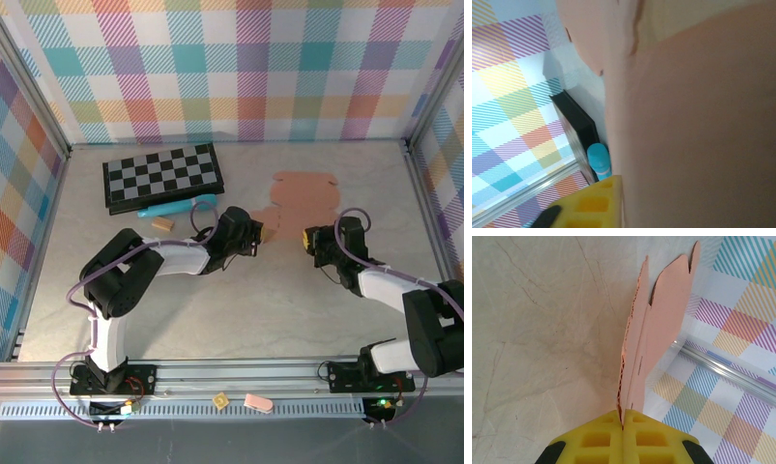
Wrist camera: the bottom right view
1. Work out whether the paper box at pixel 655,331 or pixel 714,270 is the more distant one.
pixel 714,270
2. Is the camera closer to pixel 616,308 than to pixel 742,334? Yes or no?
yes
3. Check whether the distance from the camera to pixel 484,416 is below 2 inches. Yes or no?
no
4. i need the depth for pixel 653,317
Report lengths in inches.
9.1 inches
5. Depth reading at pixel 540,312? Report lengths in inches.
3.7 inches
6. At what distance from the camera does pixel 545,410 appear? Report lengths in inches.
5.7 inches
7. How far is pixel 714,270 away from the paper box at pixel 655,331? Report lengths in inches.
10.8 inches
